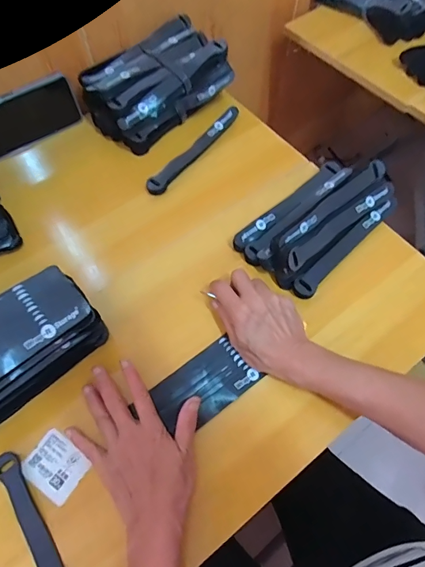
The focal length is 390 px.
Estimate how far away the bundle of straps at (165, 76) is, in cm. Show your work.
Endpoints: (94, 124), (227, 45)
Real span ≈ 23.6 cm
Span in pixels = sqrt((227 - 94)^2 + (124 - 45)^2) = 155 px
Depth = focal length * real span / span in pixels = 390 * 23.6 / 155 = 59.4 cm
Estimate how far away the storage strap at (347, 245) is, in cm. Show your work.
Endpoints: (295, 296), (394, 197)
Real span ≈ 17.9 cm
Span in pixels = sqrt((394 - 295)^2 + (296 - 197)^2) = 140 px
Depth = focal length * real span / span in pixels = 390 * 17.9 / 140 = 49.9 cm
